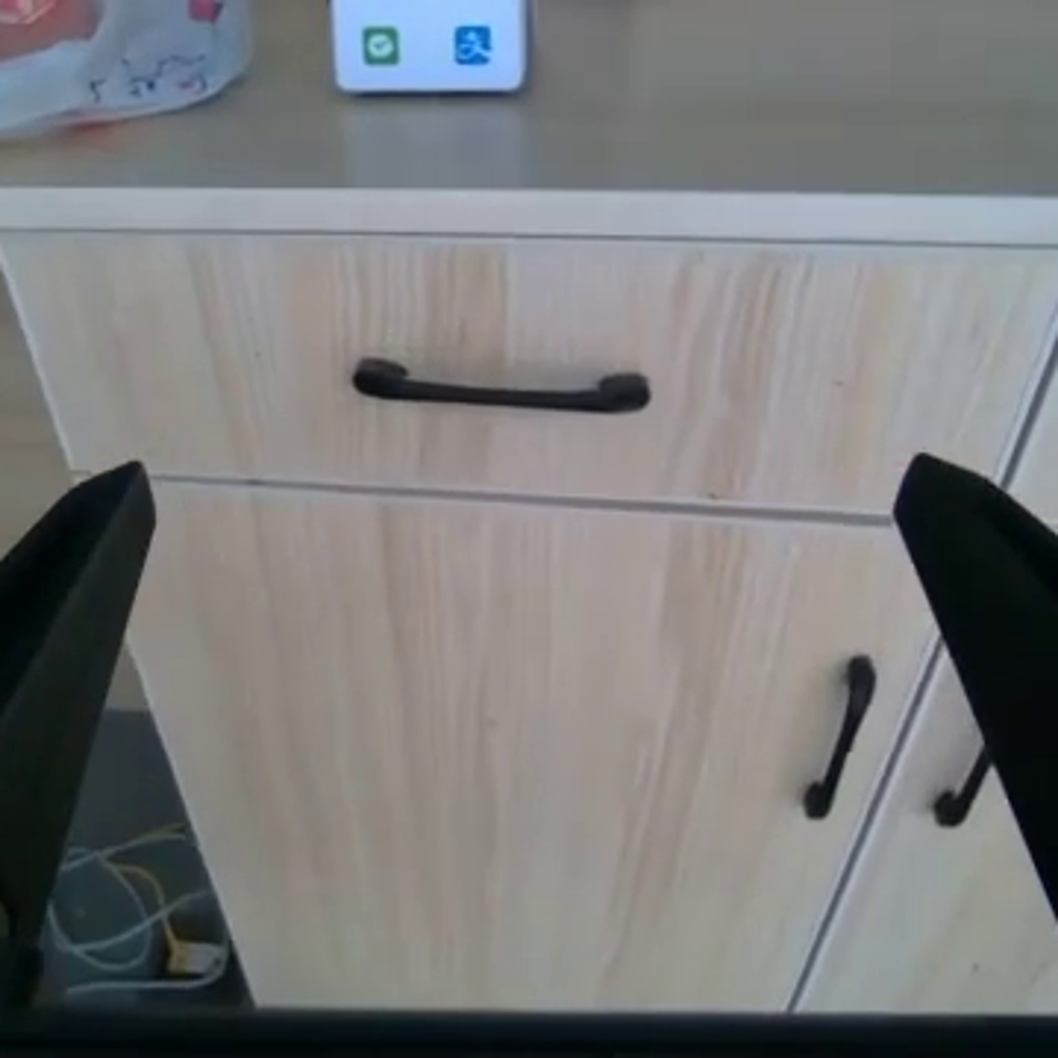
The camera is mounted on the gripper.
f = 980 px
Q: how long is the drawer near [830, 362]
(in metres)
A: 0.441 meters.
